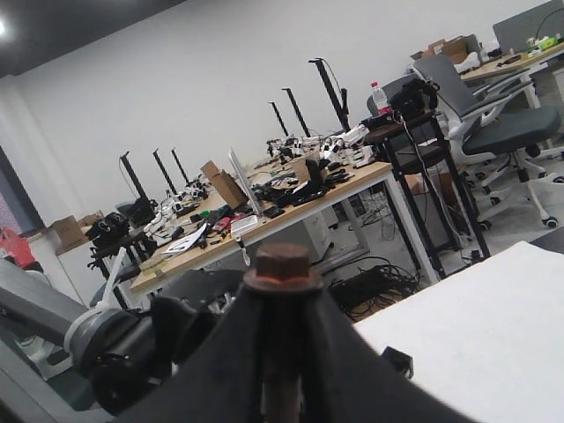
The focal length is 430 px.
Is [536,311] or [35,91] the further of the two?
[35,91]

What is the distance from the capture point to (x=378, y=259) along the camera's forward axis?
108.15 inches

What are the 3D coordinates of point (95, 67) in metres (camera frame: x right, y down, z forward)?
(-1.941, -1.286, 4.511)

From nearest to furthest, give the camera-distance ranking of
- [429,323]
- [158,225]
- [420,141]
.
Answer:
[429,323], [420,141], [158,225]

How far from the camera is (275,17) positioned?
14.734 ft

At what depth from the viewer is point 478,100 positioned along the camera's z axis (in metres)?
2.75

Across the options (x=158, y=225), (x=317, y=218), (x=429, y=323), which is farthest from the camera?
(x=317, y=218)

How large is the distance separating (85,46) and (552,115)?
4.23 metres

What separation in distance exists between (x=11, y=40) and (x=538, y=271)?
5072 mm

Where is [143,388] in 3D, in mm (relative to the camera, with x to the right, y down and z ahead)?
(-109, 155, 341)

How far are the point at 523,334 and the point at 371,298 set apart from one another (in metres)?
1.53

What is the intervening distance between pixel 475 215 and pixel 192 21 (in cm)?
349.9

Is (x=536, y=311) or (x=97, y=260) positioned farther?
(x=97, y=260)

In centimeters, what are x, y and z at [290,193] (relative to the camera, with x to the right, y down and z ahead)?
(3.6, 1.0, 196.9)

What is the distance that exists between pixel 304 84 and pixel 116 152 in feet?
6.96

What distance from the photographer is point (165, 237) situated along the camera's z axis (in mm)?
2445

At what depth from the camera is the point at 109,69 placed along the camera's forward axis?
451.6 cm

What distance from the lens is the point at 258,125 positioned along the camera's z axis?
4.63 metres

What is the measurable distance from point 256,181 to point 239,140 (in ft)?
4.76

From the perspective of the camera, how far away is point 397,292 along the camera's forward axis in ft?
6.62

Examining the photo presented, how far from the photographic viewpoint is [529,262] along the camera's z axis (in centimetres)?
69.1

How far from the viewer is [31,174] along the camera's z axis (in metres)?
4.40
